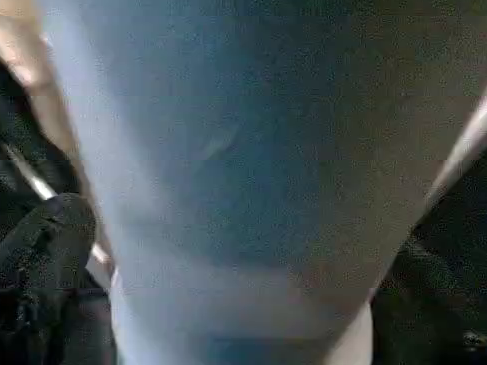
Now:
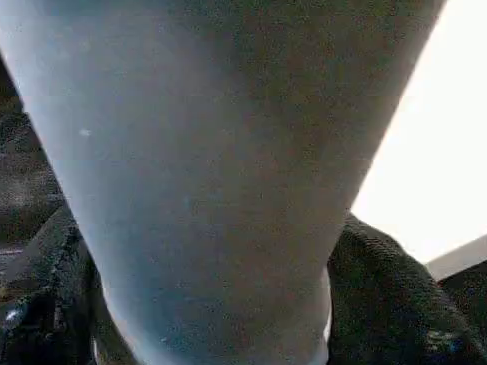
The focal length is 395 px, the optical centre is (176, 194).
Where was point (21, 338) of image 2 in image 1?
on the gripper
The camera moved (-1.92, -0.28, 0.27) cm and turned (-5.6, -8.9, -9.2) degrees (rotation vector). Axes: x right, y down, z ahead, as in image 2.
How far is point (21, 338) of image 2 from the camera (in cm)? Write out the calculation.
Match in image 1: it moves with the camera, so can't triangulate
Estimated depth ≈ 6.3 cm
